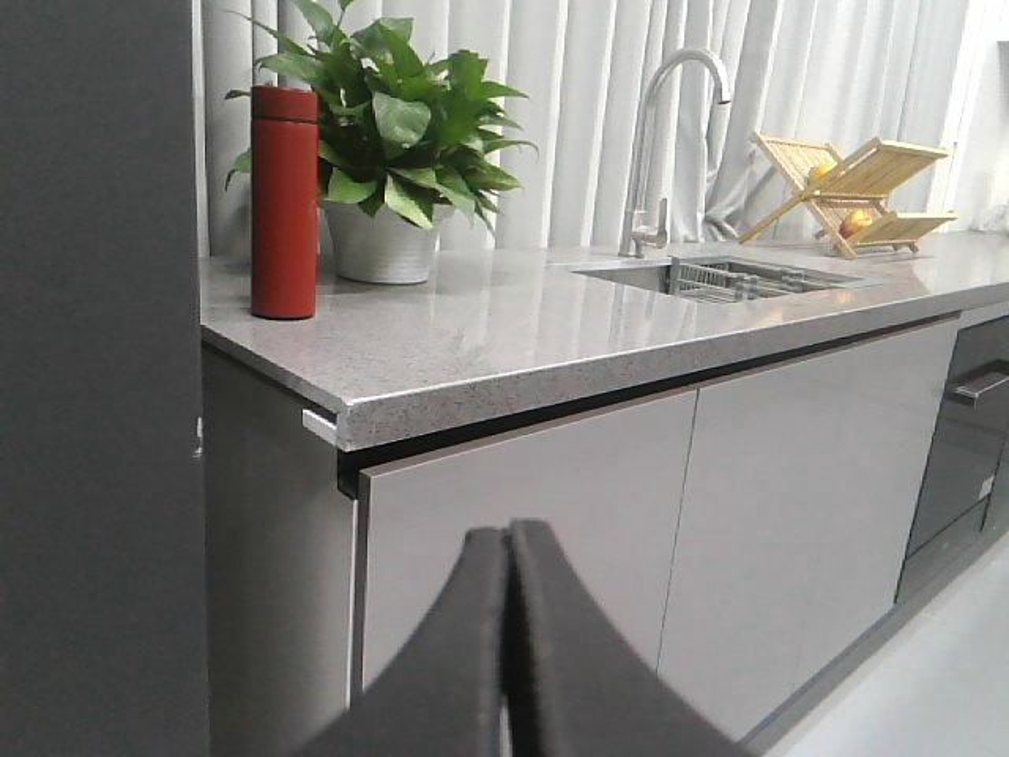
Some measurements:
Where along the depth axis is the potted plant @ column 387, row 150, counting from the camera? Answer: roughly 100.1 cm
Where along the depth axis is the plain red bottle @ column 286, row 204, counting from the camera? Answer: roughly 82.0 cm
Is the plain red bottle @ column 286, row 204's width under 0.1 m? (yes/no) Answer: yes
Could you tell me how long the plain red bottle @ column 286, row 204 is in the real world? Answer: roughly 24.3 cm
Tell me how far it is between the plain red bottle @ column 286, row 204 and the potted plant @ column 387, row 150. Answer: roughly 22.4 cm
